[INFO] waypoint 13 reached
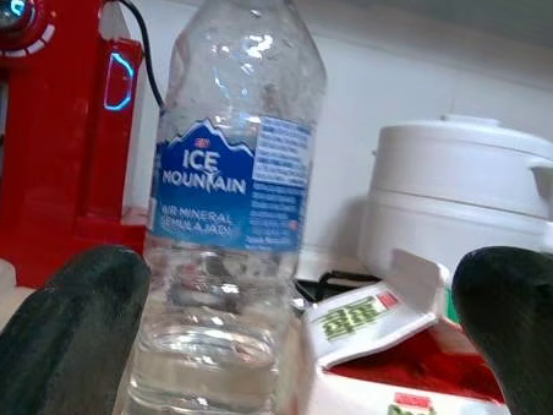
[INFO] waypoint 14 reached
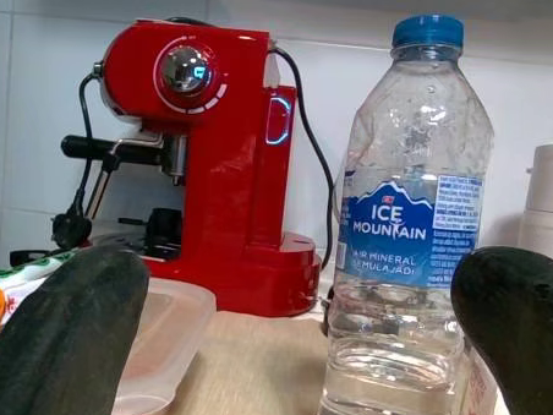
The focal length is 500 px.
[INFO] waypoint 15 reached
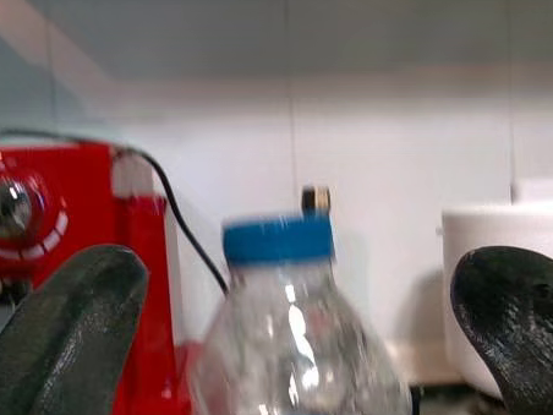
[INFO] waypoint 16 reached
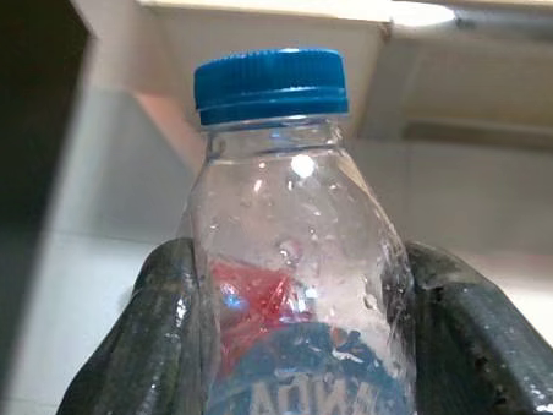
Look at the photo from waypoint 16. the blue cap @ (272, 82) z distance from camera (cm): 8
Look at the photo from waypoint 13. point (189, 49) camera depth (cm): 18
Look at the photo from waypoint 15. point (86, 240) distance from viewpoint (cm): 38
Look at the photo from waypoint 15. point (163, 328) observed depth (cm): 42
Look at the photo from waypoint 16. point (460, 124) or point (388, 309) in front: point (388, 309)
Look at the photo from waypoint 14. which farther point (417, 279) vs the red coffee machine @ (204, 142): red coffee machine @ (204, 142)
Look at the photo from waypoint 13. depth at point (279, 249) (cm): 18
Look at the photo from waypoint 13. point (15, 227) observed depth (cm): 41
